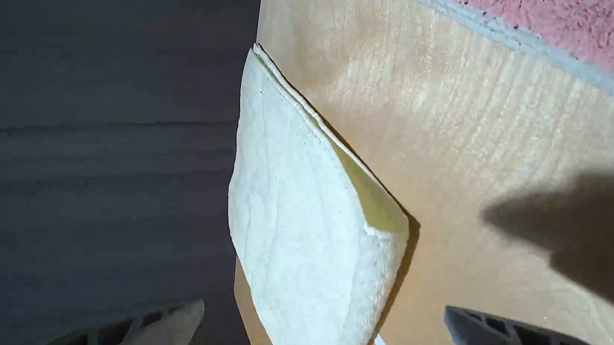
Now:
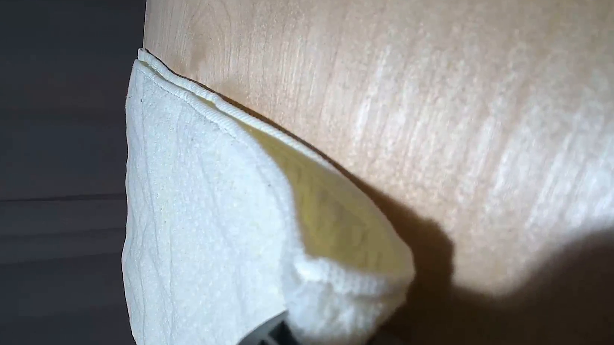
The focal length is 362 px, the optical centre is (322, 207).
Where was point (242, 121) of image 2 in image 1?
[335, 142]
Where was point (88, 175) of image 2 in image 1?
[184, 105]
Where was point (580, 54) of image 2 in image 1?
[457, 175]
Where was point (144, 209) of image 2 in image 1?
[256, 161]
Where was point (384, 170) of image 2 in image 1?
[395, 189]
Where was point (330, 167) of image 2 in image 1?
[374, 180]
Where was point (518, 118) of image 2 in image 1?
[438, 188]
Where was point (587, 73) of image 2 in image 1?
[457, 182]
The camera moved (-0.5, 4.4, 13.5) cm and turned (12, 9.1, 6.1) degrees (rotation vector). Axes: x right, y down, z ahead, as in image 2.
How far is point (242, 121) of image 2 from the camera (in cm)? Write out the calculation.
Same point in image 1: (335, 142)
Lens distortion: small
Without the rotation = (335, 142) rotated by (-12, -9.1, -6.1) degrees = (274, 220)
Shift in y = 220 − 121 = 99 px
Pixels from centre = 220 − 207 = 13 px
Depth = (focal length × move down − pixels from centre × move ahead) ÷ shift = (362 × 4.4 − 13 × 13.5) ÷ 99 = (1592.8 − 175.5) ÷ 99 = 1417.3 ÷ 99 = 14.3 cm
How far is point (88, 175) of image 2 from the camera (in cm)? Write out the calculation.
Same point in image 1: (184, 105)
Lens distortion: too large to triangulate
Depth by eye ≈ 79.9 cm
